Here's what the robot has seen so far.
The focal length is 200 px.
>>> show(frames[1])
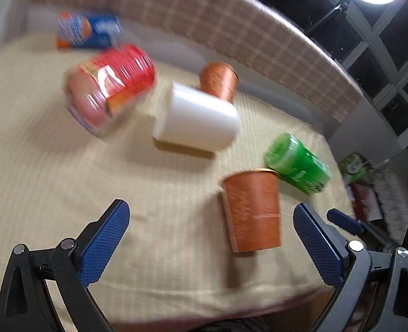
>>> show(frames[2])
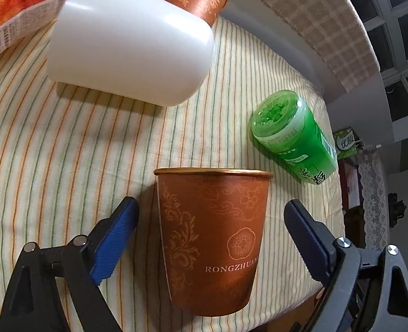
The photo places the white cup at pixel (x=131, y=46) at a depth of 8 centimetres.
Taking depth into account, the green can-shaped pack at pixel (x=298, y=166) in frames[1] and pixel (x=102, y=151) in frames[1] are 28 centimetres apart.
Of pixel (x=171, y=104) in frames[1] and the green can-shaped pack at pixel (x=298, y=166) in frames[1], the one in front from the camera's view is pixel (x=171, y=104) in frames[1].
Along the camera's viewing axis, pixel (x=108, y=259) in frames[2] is 7 centimetres out.
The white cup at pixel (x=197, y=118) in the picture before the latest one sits 21 centimetres from the camera.
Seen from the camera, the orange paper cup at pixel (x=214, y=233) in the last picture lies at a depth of 9 centimetres.
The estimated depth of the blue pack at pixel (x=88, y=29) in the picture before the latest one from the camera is 24 centimetres.
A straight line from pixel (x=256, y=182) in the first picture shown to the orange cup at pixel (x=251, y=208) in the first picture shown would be 3 centimetres long.
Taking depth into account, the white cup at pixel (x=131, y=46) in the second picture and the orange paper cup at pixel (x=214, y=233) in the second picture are 10 centimetres apart.
